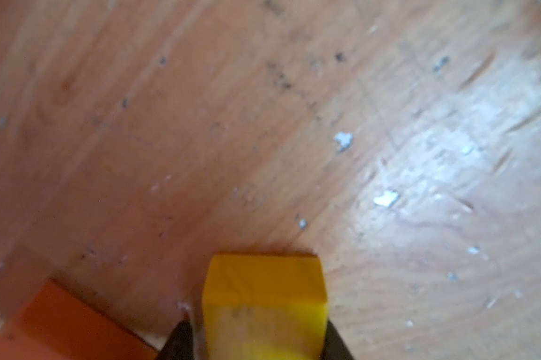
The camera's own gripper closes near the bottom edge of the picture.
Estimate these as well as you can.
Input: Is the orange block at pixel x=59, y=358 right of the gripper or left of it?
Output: left
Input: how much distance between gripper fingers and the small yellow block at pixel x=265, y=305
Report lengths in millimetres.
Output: approx. 32 mm
